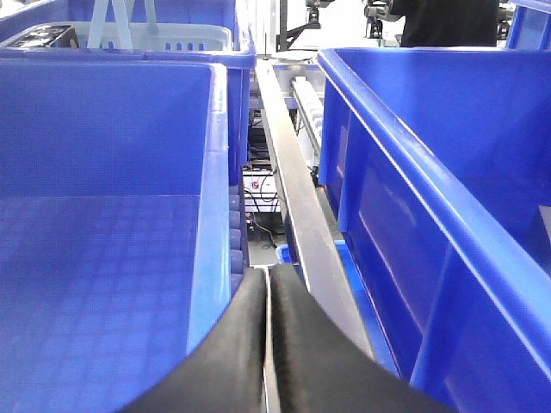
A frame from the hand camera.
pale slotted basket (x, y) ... 163,36
